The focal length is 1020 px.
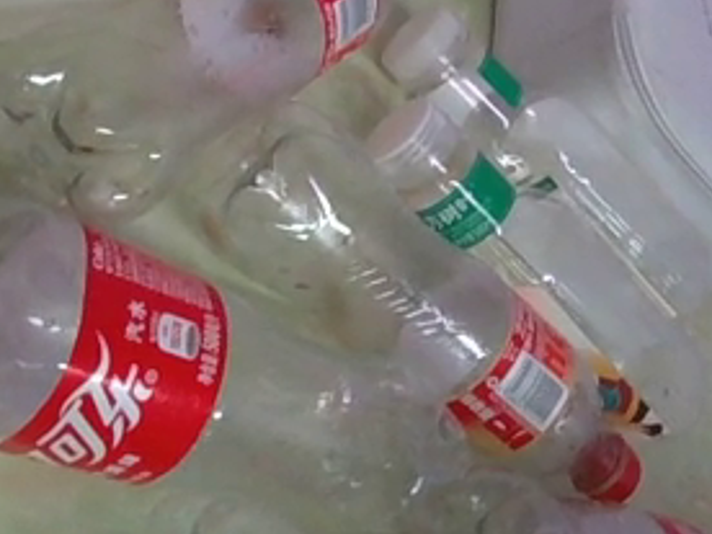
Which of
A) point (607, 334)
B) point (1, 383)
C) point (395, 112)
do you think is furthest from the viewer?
point (607, 334)

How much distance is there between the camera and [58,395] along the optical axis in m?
0.250

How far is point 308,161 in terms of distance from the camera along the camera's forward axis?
35.6 cm

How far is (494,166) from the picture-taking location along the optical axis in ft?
1.442

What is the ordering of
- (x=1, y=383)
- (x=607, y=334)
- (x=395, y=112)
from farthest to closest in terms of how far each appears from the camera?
(x=607, y=334) → (x=395, y=112) → (x=1, y=383)

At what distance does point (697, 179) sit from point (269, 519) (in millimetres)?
332

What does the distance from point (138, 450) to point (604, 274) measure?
0.925 feet

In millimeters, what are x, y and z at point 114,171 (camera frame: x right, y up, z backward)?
(-68, 27, -288)

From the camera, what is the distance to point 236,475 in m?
0.346

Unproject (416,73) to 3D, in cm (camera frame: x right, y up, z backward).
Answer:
(2.8, 8.9, -46.0)

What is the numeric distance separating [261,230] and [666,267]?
246 mm

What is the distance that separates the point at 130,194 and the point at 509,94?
231mm

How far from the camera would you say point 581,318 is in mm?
473

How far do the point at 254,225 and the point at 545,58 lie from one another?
24.0 centimetres

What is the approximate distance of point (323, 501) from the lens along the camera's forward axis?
1.237 feet

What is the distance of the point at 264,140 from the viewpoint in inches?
13.86

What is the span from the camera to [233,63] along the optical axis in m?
0.343

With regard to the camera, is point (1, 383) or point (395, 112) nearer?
point (1, 383)

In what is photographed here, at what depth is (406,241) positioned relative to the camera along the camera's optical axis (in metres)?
0.383

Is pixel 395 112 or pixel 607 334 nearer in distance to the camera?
pixel 395 112

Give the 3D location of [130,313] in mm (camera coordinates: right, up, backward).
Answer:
(-57, -11, -261)
